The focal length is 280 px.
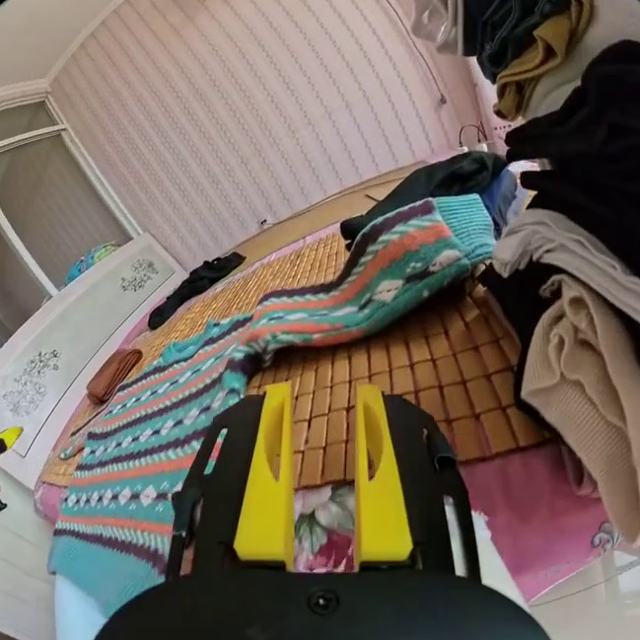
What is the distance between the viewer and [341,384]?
323 millimetres

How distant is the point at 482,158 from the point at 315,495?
50.7 centimetres

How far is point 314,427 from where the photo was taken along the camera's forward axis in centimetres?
28.7

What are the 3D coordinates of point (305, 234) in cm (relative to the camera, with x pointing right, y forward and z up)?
(-6.1, 115.4, 36.0)

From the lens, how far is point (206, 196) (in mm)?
1910

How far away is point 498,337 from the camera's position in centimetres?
26.0

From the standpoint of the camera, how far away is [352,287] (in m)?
0.396

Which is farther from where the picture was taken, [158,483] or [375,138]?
[375,138]

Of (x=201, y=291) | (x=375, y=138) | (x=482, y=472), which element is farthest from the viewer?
(x=375, y=138)

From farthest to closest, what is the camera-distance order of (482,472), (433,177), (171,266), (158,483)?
(171,266)
(433,177)
(158,483)
(482,472)

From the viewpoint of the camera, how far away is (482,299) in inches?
12.17

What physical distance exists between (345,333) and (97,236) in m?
2.695

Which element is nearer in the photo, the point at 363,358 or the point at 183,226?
the point at 363,358

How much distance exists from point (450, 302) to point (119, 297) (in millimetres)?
1954

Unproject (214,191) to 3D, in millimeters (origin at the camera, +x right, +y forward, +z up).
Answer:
(-755, 1890, 964)

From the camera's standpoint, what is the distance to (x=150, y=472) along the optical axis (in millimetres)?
325

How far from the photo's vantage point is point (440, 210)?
0.318m

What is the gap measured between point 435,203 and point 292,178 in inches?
68.54

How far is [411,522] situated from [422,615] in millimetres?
26

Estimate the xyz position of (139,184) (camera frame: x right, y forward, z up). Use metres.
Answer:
(-1.374, 1.822, 1.125)

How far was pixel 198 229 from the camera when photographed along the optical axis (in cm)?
205.6

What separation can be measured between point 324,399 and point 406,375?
0.099 m

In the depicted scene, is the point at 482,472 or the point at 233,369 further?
the point at 233,369
